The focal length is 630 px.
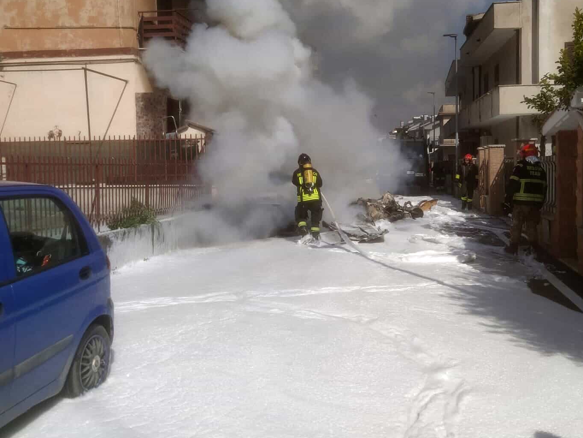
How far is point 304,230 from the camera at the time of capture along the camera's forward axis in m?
11.1

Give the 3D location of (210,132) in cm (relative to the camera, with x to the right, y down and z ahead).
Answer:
(-168, -180, 1321)

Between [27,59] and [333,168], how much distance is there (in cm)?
847

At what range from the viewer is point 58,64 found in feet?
54.1

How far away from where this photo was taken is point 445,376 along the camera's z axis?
175 inches

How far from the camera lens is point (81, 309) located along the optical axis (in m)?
4.03

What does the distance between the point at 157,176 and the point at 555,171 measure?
690cm

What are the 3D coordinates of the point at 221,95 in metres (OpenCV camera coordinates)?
(-1.58, -2.80, 14.30)

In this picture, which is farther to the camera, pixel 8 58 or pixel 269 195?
pixel 8 58

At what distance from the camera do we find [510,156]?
17.4 m

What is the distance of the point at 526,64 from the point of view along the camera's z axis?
20698 millimetres

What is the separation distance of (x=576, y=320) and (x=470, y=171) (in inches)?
514

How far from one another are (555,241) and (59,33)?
13.2 meters

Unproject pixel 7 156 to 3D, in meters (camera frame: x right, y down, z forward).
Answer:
(-5.03, -1.12, 11.43)

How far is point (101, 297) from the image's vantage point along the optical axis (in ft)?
14.3

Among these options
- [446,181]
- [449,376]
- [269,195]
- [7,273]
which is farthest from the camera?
[446,181]

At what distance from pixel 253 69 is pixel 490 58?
667 inches

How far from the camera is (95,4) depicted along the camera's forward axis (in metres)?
16.2

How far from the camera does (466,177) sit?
18.5 metres

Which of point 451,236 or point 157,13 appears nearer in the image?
point 451,236

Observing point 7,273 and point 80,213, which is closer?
point 7,273

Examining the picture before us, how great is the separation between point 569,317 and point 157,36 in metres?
13.3

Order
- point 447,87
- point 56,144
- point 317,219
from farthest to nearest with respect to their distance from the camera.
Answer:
point 447,87 > point 56,144 > point 317,219
